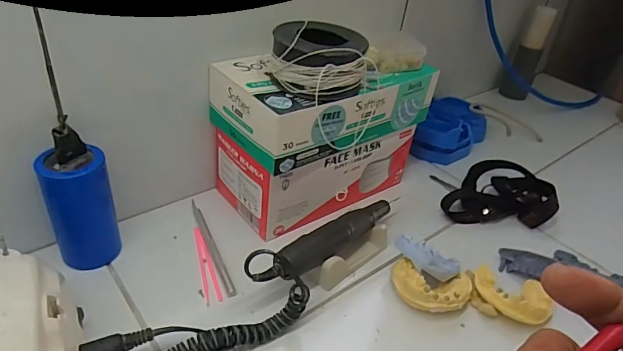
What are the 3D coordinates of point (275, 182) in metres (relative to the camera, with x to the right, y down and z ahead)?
(-0.032, 0.007, 0.396)

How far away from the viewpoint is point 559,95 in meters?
0.832

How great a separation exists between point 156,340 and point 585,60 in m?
0.942

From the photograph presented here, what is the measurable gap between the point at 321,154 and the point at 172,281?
0.569ft

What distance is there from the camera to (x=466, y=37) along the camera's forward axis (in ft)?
2.579

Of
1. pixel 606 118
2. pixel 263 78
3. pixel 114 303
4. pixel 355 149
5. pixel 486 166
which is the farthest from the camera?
pixel 606 118

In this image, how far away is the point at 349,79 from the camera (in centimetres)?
37.0

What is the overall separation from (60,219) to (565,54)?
0.929m

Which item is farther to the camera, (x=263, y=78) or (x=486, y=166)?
(x=486, y=166)

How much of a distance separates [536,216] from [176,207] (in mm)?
388

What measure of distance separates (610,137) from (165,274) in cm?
74.2

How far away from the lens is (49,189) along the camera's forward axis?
1.109 ft

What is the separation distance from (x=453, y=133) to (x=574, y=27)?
0.497 m

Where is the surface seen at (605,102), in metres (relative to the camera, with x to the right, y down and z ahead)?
(0.528, -0.132, 0.789)

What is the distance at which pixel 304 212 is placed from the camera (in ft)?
1.450

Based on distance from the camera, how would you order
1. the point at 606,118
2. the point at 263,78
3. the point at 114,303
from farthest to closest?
the point at 606,118 → the point at 263,78 → the point at 114,303

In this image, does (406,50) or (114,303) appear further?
(406,50)

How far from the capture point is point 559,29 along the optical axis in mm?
828

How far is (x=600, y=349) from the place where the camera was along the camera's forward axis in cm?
17.6

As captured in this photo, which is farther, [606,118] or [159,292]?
[606,118]

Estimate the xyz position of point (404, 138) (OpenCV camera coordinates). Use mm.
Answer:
(103, -41, 485)

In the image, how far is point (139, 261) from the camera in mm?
397

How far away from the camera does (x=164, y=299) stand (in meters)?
0.369
